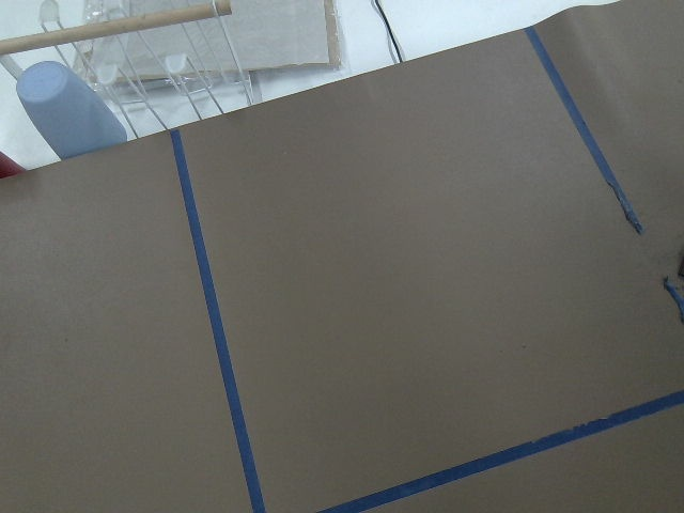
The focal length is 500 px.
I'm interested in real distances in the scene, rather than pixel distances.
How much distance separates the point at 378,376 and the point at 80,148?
39.0cm

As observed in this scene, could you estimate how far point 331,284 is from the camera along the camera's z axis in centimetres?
46.6

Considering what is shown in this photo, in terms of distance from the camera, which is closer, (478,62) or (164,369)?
(164,369)

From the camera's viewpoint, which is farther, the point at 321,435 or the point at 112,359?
the point at 112,359

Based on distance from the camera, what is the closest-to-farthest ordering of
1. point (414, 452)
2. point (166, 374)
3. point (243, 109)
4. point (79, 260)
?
point (414, 452)
point (166, 374)
point (79, 260)
point (243, 109)

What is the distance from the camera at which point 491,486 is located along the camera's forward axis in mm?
408

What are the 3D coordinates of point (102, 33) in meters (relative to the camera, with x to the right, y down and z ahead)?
(-0.233, -0.219, 0.480)

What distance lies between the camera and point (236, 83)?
652 mm

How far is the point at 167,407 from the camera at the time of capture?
43.8 centimetres

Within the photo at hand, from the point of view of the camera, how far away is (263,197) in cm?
49.7

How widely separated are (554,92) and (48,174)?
53.3cm

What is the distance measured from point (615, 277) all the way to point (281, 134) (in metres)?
0.352

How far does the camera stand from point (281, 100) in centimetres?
53.0

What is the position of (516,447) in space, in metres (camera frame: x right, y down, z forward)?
(0.146, 0.157, 0.416)

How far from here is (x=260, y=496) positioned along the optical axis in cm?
41.3

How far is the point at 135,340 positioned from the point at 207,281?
0.275 ft

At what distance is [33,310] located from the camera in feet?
1.545

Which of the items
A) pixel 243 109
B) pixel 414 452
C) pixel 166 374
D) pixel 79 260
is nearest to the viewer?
pixel 414 452

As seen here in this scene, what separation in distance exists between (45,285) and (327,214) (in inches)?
11.04

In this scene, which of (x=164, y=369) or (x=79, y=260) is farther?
(x=79, y=260)

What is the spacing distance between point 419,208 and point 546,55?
228mm

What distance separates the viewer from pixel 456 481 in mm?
410

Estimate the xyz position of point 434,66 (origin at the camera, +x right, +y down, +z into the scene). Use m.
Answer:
(0.099, -0.208, 0.536)
